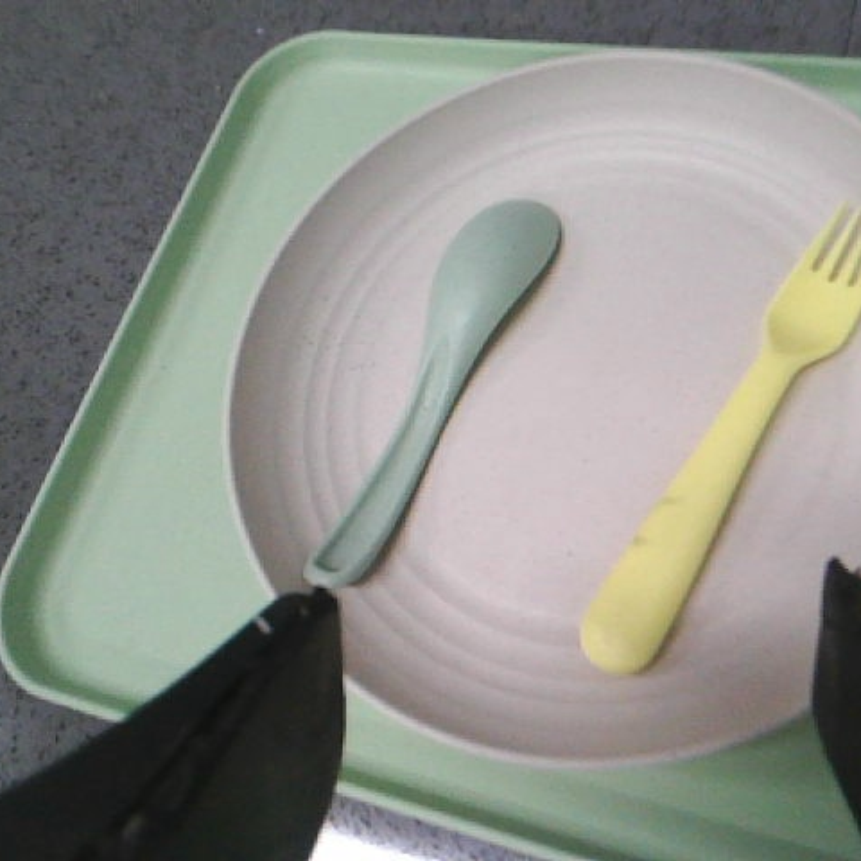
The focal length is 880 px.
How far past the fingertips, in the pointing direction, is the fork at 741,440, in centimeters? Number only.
14.2
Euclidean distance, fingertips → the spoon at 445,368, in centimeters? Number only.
17.9
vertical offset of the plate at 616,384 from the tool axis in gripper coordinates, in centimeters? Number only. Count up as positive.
-2.0
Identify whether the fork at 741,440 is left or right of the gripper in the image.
right
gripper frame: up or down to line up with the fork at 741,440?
down
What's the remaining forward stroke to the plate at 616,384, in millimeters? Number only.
169
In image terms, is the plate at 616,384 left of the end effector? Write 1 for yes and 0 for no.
0
